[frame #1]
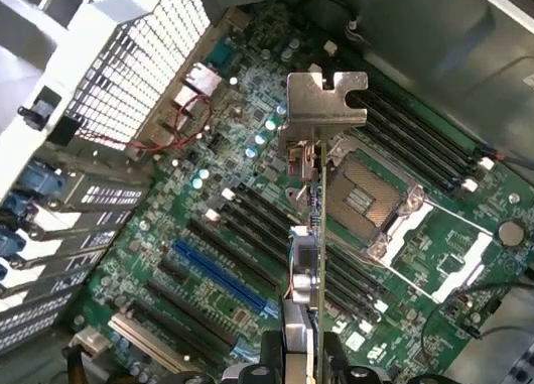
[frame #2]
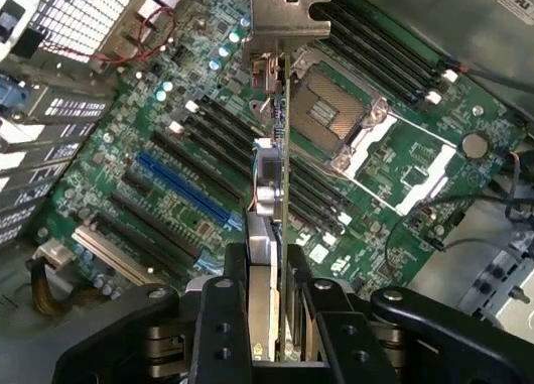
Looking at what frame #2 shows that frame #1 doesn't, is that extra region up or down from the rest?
down
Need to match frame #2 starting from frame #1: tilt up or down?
down
